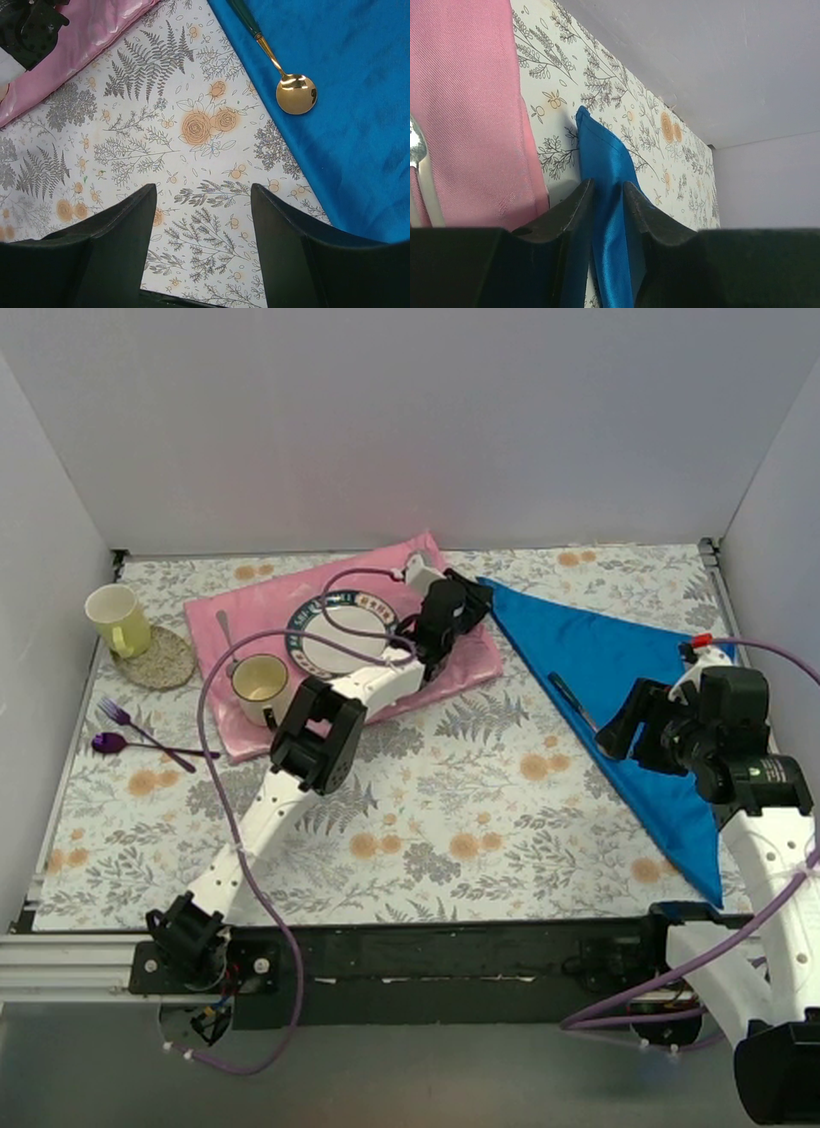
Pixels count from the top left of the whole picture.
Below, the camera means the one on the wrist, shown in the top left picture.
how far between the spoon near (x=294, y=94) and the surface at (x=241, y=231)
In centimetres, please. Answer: 17.2 cm.
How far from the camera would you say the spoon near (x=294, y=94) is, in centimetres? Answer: 26.3 cm.
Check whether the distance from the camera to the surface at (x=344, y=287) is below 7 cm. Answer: Yes.
